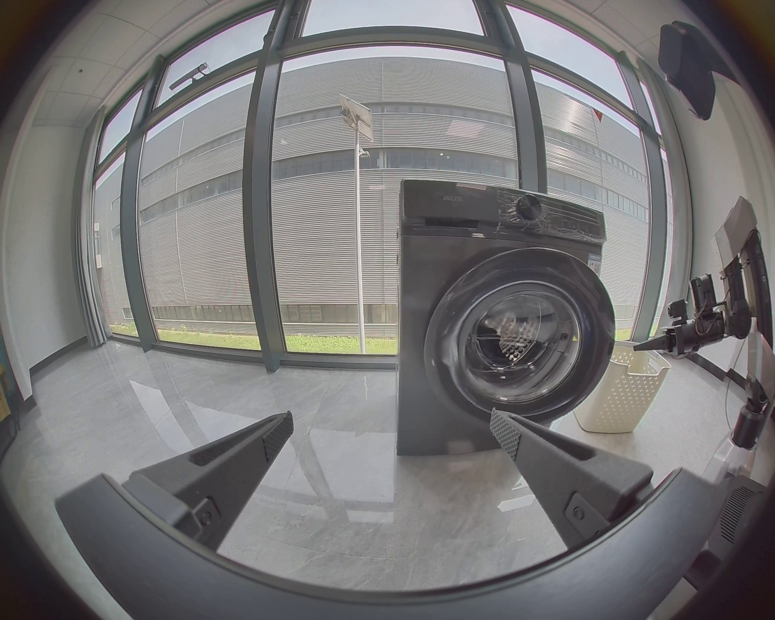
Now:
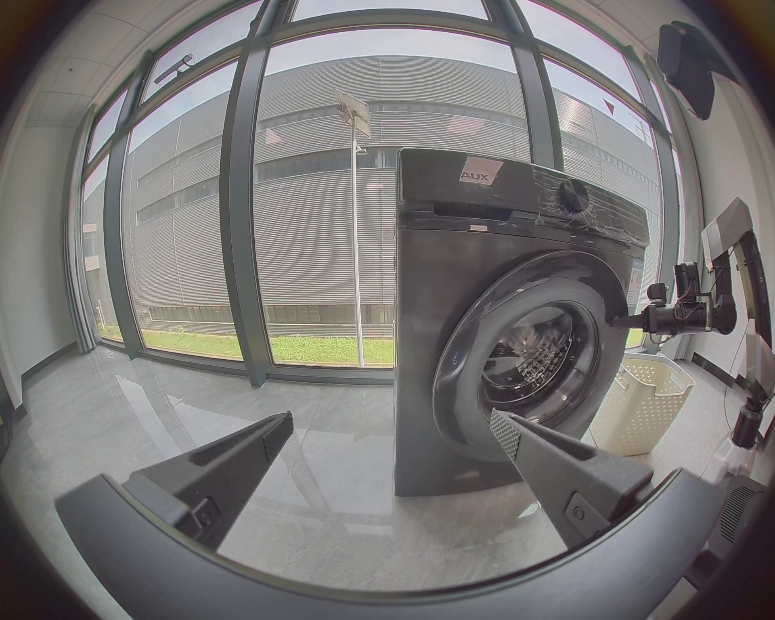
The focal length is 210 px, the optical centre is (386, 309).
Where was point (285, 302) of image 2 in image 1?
[299, 295]
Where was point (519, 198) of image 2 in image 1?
[486, 212]
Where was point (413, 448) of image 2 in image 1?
[412, 404]
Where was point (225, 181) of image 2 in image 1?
[248, 184]
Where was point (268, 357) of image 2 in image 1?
[282, 346]
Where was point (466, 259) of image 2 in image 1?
[448, 255]
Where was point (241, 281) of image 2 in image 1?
[261, 275]
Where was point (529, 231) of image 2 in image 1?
[494, 235]
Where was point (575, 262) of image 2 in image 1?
[534, 256]
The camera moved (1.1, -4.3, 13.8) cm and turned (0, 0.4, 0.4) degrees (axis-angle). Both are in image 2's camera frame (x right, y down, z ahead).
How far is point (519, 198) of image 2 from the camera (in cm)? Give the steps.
In image 1: (486, 212)
Lens distortion: too large to triangulate
Depth ≈ 25.3 cm
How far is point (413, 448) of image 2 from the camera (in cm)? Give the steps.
In image 1: (412, 404)
Lens distortion: too large to triangulate
Depth ≈ 40.8 cm
